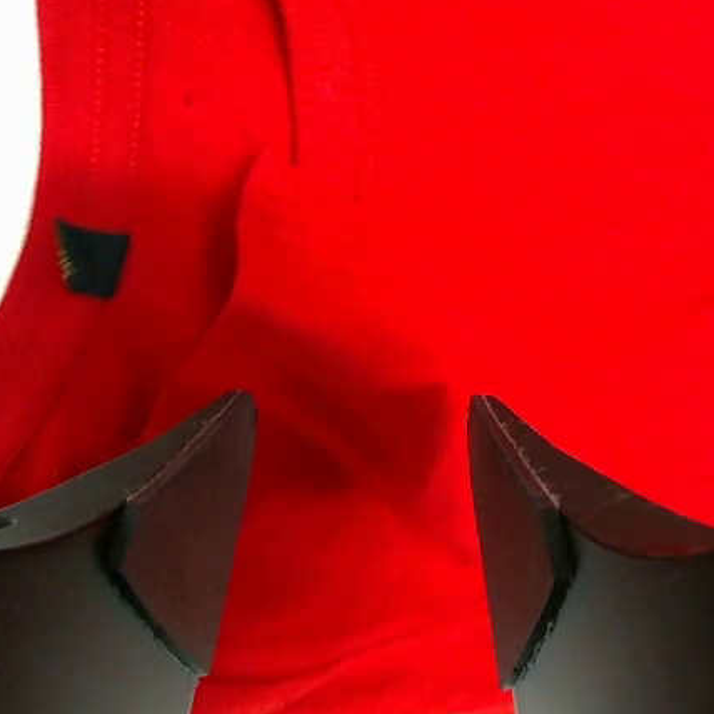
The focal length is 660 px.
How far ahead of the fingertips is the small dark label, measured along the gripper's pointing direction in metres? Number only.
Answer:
0.031
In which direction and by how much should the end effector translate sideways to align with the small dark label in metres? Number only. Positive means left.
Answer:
0.064
